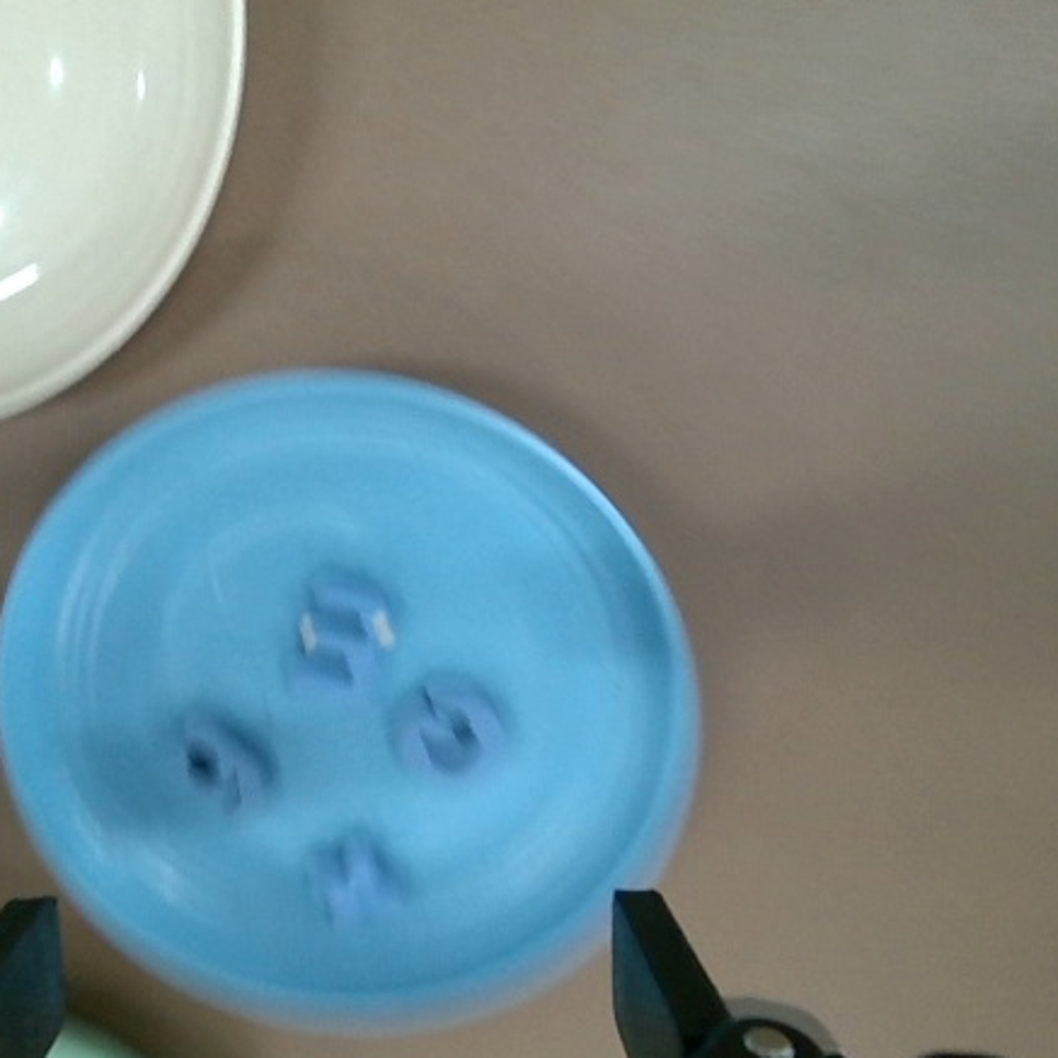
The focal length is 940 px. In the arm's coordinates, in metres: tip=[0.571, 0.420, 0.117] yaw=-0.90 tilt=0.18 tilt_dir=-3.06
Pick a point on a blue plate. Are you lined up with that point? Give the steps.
Blue plate: at (347, 698)
Going straight down, the gripper lands at: (398, 659)
Offset right in the picture ≈ -0.016 m
Offset up in the picture ≈ -0.013 m
Picture right, in the arm's axes = (cos(yaw), sin(yaw)) = (cos(-0.90), sin(-0.90)) = (0.622, -0.783)
Picture up, in the arm's axes = (-sin(yaw), cos(yaw)) = (0.783, 0.622)
Move = offset right × picture right + offset up × picture up = -0.016 × (0.622, -0.783) + (-0.013) × (0.783, 0.622) = (-0.020, 0.004) m
Goal = tip + move = (0.571, 0.420) + (-0.020, 0.004) = (0.551, 0.424) m
Distance to move = √((-0.020)² + 0.004²) = 0.02040 m
Lined up (within 0.02 m)? 0.02040 ≥ 0.02, so no
